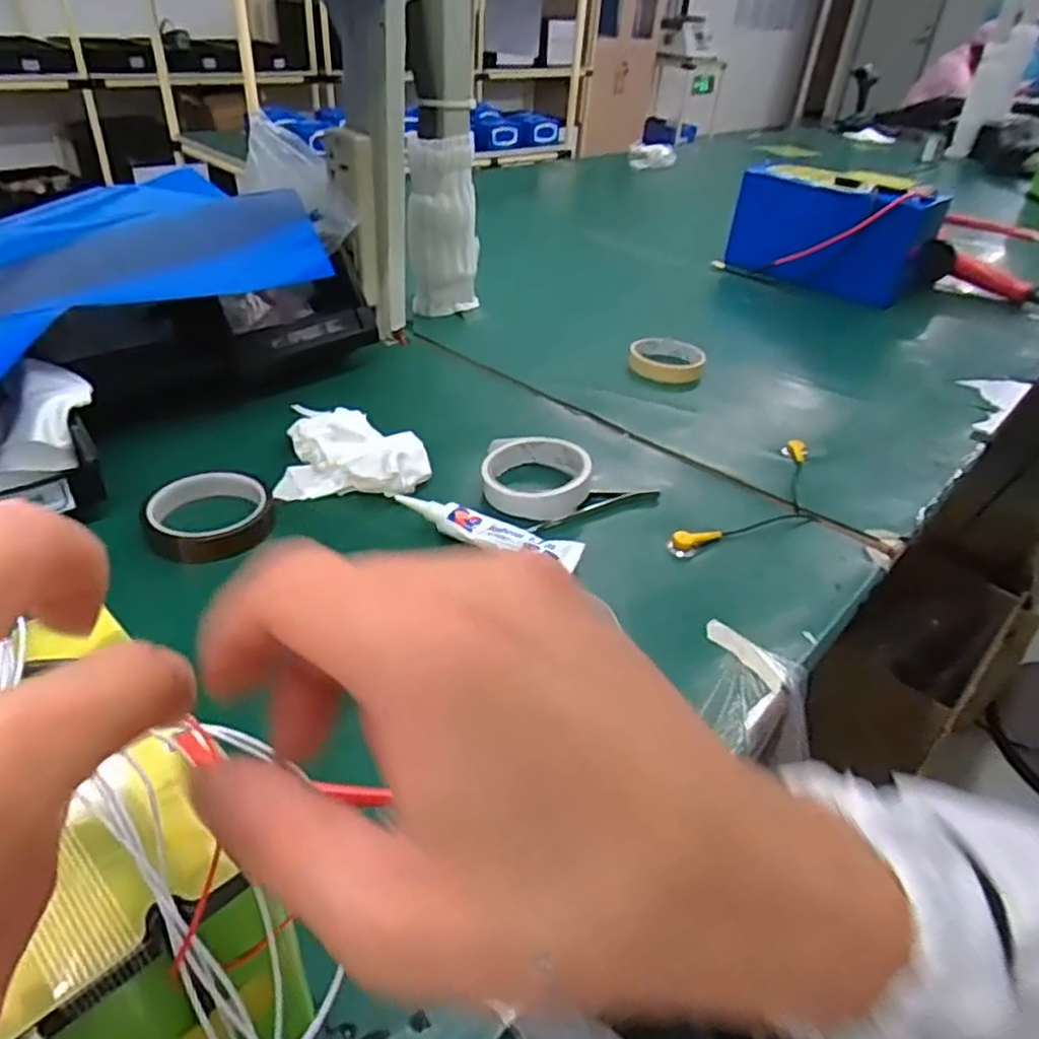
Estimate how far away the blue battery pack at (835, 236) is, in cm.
102.3
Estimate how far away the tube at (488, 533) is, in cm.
53.7
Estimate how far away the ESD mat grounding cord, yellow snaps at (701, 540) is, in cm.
60.2
